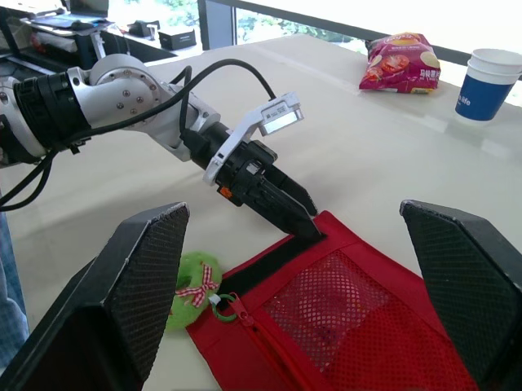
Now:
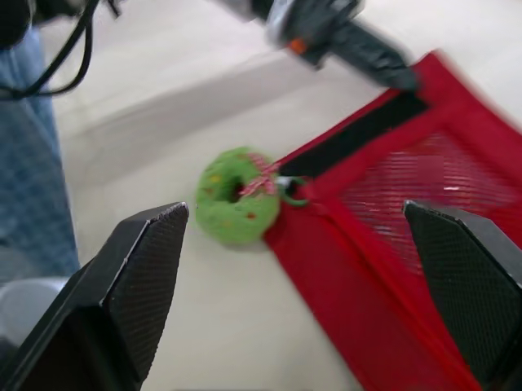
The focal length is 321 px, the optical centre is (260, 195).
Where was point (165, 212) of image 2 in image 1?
on the gripper
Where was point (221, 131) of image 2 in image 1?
hidden
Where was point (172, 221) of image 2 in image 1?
on the gripper
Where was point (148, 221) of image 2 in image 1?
on the gripper
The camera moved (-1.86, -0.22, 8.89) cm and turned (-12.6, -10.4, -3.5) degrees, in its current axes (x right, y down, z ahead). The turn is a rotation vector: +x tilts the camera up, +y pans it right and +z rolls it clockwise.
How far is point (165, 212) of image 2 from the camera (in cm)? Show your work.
In image 1: it moves with the camera, so can't triangulate
Depth by eye ≈ 8.4 cm
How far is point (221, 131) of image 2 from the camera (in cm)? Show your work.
In image 1: hidden, so can't triangulate
Depth by eye ≈ 26.4 cm
